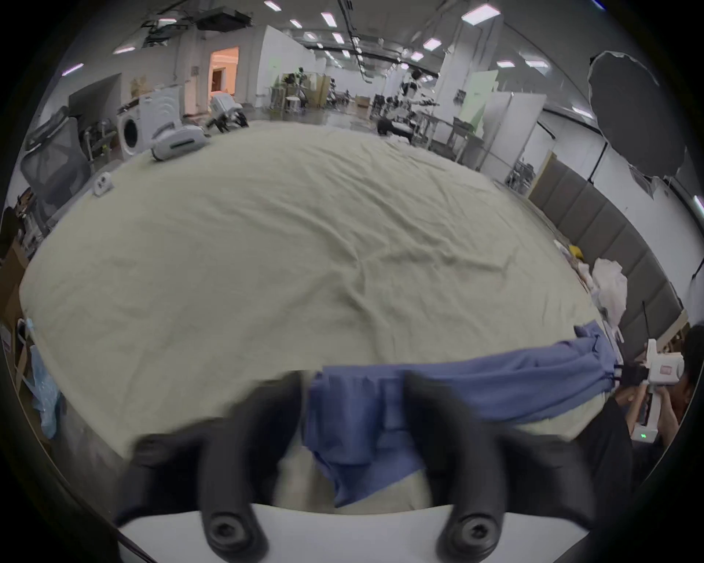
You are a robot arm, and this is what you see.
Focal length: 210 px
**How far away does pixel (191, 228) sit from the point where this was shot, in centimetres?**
Close to 21.1 centimetres.

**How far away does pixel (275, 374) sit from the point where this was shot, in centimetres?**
Close to 13.7 centimetres.

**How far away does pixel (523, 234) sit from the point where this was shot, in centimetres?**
Close to 46.6 centimetres.

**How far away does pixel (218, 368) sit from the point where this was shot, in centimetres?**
Close to 12.8 centimetres.

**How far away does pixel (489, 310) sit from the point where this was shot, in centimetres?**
Close to 22.7 centimetres.

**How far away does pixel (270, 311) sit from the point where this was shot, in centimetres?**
Close to 16.9 centimetres.

